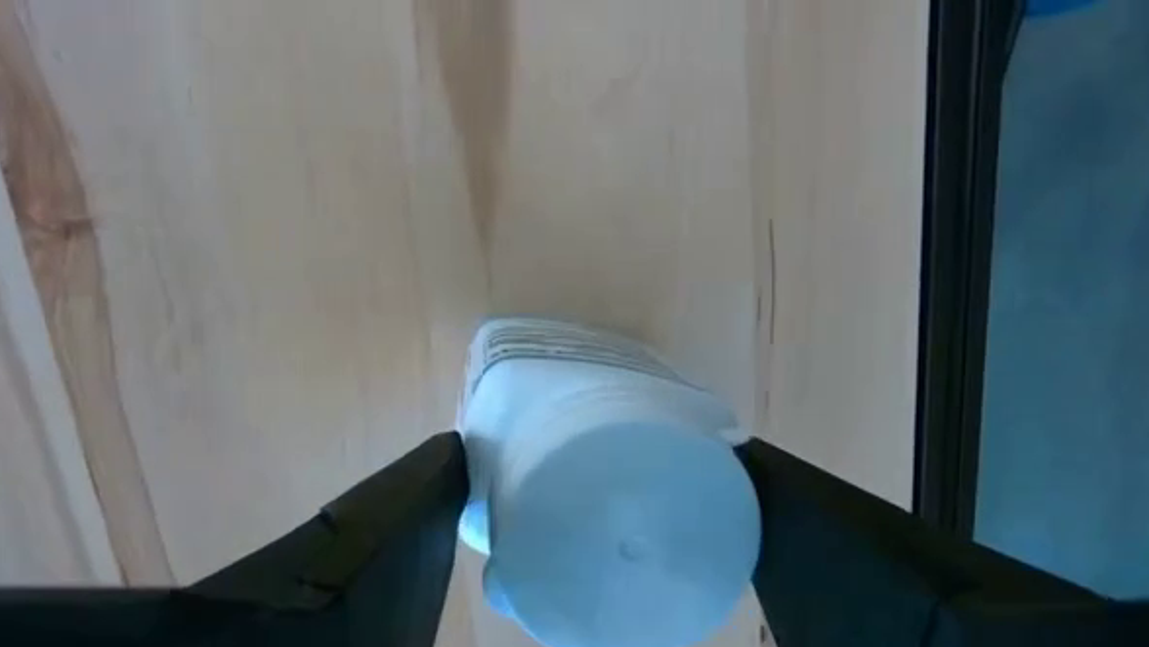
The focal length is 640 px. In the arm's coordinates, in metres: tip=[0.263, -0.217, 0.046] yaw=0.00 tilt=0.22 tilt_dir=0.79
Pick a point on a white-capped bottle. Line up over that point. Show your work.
White-capped bottle: at (602, 511)
Going straight down, the gripper lands at: (608, 468)
Error right in the image ≈ -0.006 m
Error up in the image ≈ 0.004 m
Image right, in the arm's axes = (cos(yaw), sin(yaw)) = (cos(0.00), sin(0.00)) = (1.000, 0.000)
Image up, in the arm's axes = (-sin(yaw), cos(yaw)) = (0.000, 1.000)
Move = error right · image right + error up · image up = -0.006 · (1.000, 0.000) + 0.004 · (0.000, 1.000) = (-0.006, 0.004) m
Goal = tip + move = (0.263, -0.217) + (-0.006, 0.004) = (0.257, -0.213) m
Distance to move = √((-0.006)² + 0.004²) = 0.007 m
Lined up before the move (within 0.02 m)? 0.007 < 0.02, so yes
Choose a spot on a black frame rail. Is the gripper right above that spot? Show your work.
Black frame rail: at (952, 294)
Going straight down, the gripper lands at: (608, 468)
Error right in the image ≈ 0.117 m
Error up in the image ≈ 0.023 m
Image right, in the arm's axes = (cos(yaw), sin(yaw)) = (cos(0.00), sin(0.00)) = (1.000, 0.000)
Image up, in the arm's axes = (-sin(yaw), cos(yaw)) = (0.000, 1.000)
Move = error right · image right + error up · image up = 0.117 · (1.000, 0.000) + 0.023 · (0.000, 1.000) = (0.117, 0.023) m
Goal = tip + move = (0.263, -0.217) + (0.117, 0.023) = (0.380, -0.194) m
Distance to move = √(0.117² + 0.023²) = 0.119 m
Lined up (within 0.02 m)? 0.119 ≥ 0.02, so no
